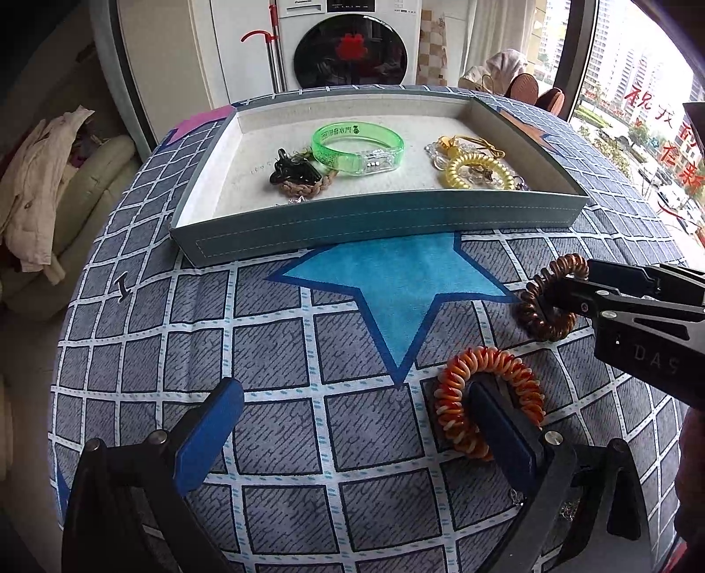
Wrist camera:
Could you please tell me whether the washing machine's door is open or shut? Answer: The washing machine's door is shut.
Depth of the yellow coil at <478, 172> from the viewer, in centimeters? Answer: about 18.9 cm
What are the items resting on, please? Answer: They are on a table covered with a grey-blue checked cloth decorated with stars.
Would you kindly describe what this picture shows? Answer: A gripper reaches towards coiled bands on a covered table, with a shallow tray of bracelets and small accessories behind them and a washing machine in the background.
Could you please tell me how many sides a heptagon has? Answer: Seven sides
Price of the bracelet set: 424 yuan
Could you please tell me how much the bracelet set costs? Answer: The bracelet set costs 424 yuan.
